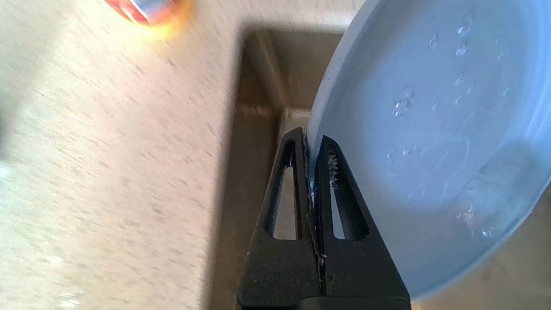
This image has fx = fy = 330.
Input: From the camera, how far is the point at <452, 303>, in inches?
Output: 15.9
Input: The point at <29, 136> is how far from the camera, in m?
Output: 0.251
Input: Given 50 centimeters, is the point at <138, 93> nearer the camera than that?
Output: yep
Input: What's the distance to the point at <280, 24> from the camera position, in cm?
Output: 26.3
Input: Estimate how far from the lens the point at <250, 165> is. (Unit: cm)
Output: 29.4
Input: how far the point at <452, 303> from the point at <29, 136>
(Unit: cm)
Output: 47.7
